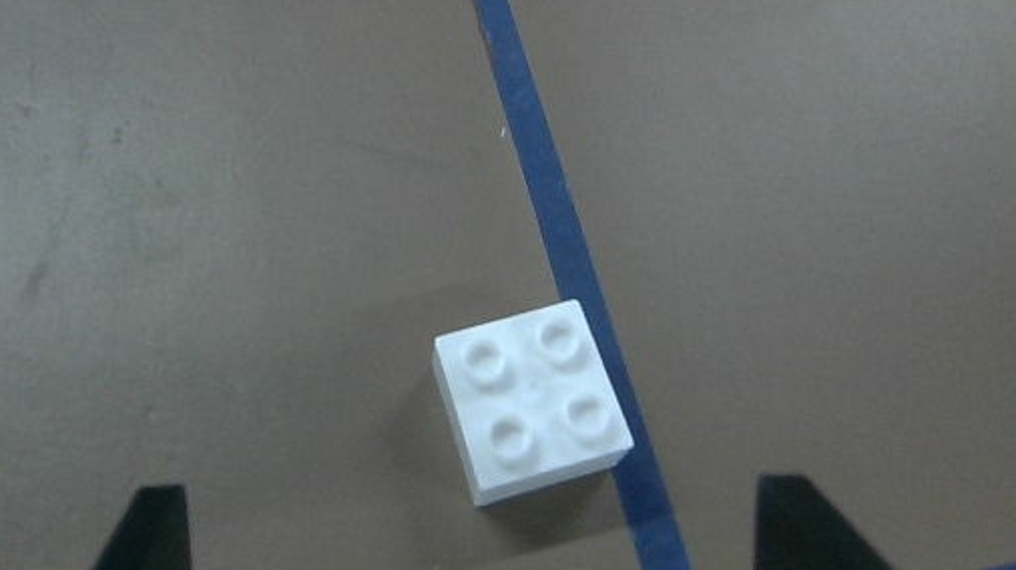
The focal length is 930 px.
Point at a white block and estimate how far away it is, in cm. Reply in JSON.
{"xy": [535, 410], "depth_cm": 18.5}
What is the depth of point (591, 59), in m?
0.251
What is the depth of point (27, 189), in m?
0.231
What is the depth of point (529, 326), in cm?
19.3
